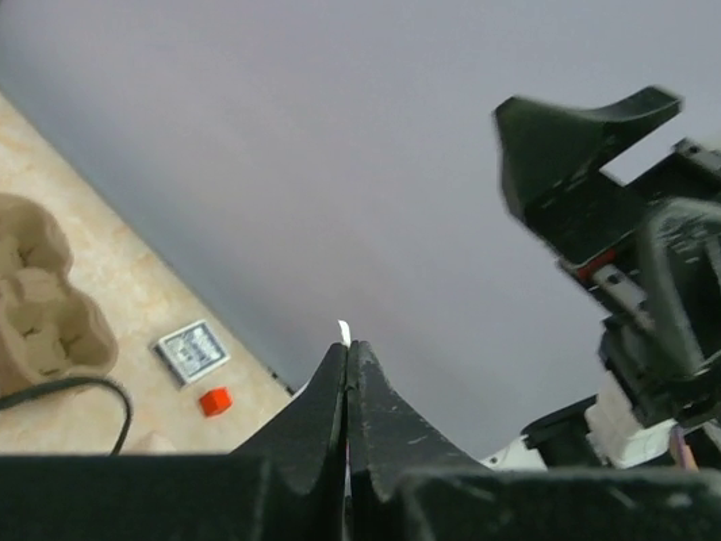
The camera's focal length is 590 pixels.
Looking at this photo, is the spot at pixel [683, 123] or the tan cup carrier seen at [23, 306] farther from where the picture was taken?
The spot at pixel [683, 123]
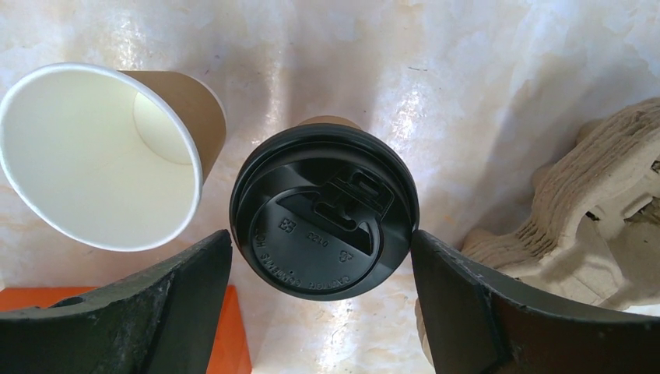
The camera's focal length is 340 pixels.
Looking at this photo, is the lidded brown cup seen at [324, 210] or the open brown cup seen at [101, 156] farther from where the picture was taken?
The open brown cup
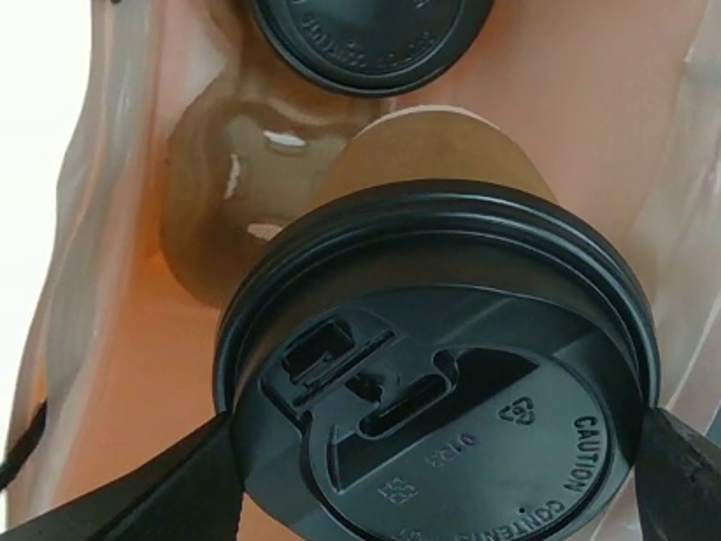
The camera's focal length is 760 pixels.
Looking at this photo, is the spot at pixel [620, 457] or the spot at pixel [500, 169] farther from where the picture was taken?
The spot at pixel [500, 169]
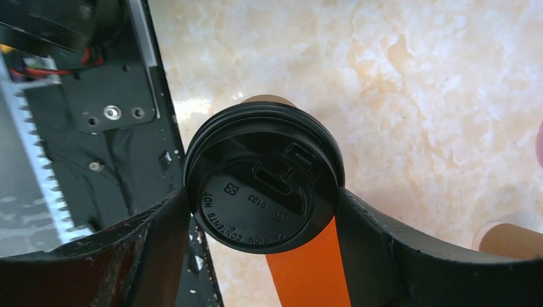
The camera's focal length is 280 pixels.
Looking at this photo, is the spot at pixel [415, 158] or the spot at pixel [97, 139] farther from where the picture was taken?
The spot at pixel [415, 158]
